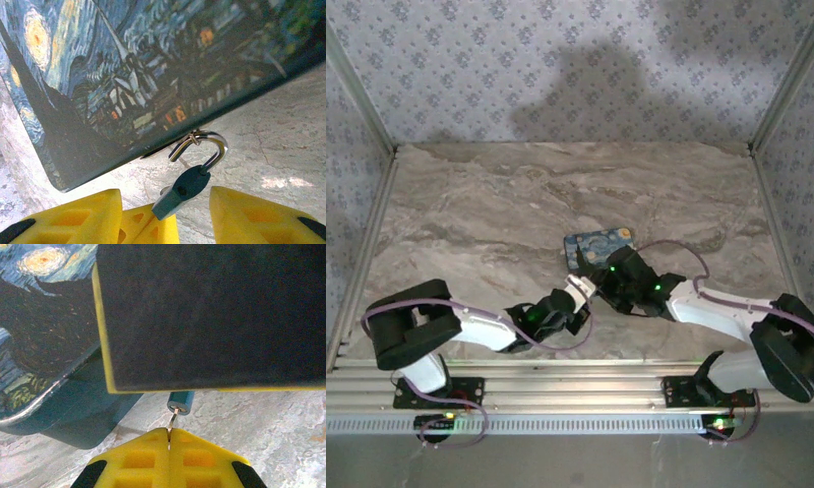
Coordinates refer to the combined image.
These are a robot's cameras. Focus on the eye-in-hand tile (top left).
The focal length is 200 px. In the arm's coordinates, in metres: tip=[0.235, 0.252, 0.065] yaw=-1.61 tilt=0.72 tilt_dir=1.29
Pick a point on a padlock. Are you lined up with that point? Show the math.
Padlock: at (181, 190)
Spot straight below the gripper: (174, 190)
Offset right in the image ≈ 0.004 m
Offset up in the image ≈ 0.001 m
Image right, in the arm's axes = (cos(yaw), sin(yaw)) = (cos(-1.61), sin(-1.61)) = (-0.039, -0.999)
Image up, in the arm's axes = (-sin(yaw), cos(yaw)) = (0.999, -0.039)
Move = offset right × image right + offset up × image up = 0.004 × (-0.039, -0.999) + 0.001 × (0.999, -0.039) = (0.001, -0.004) m
New position = tip + move = (0.235, 0.252) + (0.001, -0.004) = (0.236, 0.248) m
Length of the move = √(0.001² + (-0.004)²) = 0.004 m
Lined up (within 0.02 m)? 0.004 < 0.02, so yes
